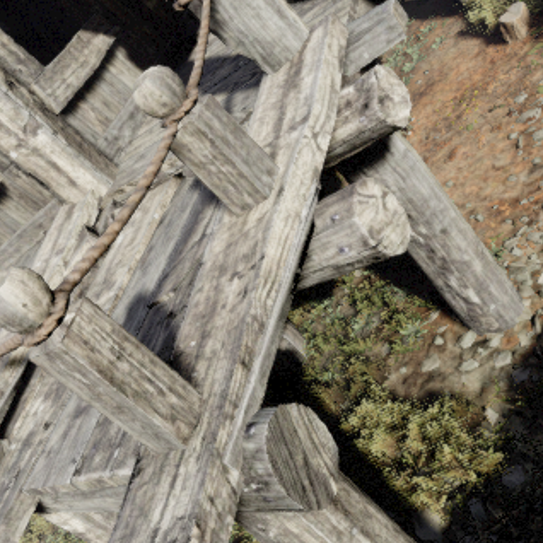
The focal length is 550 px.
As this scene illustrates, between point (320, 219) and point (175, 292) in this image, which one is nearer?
point (320, 219)

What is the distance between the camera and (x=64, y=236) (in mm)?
4045

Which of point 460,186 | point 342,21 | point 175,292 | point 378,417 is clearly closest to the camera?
point 175,292

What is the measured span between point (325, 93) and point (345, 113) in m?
0.20

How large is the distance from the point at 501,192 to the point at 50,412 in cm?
425

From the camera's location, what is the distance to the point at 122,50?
5445 mm

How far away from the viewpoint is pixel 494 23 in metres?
6.65

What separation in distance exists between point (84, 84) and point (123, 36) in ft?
2.95

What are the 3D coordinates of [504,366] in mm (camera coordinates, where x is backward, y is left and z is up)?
(-4215, -1607, -683)

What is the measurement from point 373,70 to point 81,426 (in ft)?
7.44

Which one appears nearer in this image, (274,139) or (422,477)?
(274,139)

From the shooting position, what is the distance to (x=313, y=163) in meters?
2.51

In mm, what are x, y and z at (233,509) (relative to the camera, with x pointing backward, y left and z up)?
(-1583, 119, -701)

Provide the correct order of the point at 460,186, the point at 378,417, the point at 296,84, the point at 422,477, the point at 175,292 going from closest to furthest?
1. the point at 175,292
2. the point at 296,84
3. the point at 422,477
4. the point at 378,417
5. the point at 460,186

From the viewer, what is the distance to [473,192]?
548 cm

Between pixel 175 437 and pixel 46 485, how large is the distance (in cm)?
109

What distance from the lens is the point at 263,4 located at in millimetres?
3125

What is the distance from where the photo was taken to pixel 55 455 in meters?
2.53

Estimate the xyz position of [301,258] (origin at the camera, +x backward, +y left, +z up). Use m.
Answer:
(-2.16, -0.10, 0.05)

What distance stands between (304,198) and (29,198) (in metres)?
3.24

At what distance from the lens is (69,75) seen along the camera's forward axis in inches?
185

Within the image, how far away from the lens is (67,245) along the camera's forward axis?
3.91 meters
